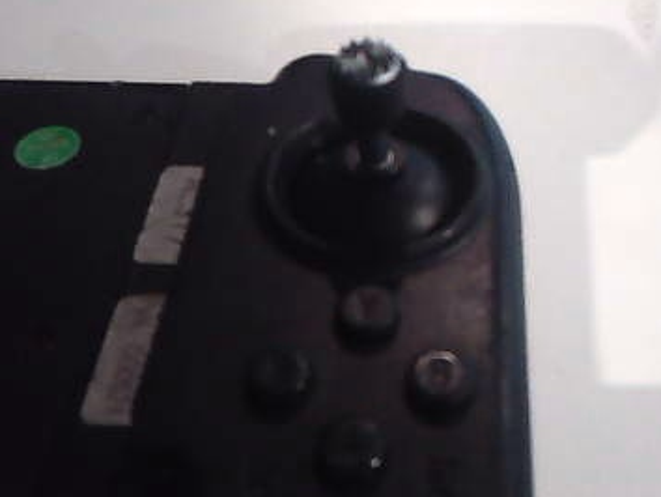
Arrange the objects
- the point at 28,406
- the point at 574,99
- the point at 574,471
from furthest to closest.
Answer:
the point at 574,99 > the point at 574,471 > the point at 28,406

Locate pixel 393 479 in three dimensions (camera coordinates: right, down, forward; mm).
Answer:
(6, 22, 81)

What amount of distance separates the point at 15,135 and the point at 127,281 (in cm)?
3.9

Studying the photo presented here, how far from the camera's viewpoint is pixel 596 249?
0.499 feet

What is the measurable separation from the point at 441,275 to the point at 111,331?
4.4 centimetres

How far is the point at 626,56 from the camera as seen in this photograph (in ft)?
0.581

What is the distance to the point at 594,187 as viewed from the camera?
0.524 feet

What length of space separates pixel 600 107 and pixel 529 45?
22mm

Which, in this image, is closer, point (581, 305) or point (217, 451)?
point (217, 451)

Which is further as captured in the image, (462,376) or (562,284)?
(562,284)

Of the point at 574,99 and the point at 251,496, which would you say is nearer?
the point at 251,496

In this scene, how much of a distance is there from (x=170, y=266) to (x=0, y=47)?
0.326ft

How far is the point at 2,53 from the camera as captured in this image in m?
0.190

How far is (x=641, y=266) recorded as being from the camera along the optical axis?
149mm

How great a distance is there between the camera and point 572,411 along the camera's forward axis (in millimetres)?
136

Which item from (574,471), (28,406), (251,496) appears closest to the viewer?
(251,496)

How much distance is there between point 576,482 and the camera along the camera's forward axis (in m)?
0.130

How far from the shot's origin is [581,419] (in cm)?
13.5

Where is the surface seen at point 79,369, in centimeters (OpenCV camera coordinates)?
(-3.1, 1.5, 10.9)

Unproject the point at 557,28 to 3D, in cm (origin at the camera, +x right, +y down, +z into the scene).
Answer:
(5.0, -4.8, 18.3)

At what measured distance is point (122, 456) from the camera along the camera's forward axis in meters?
0.100
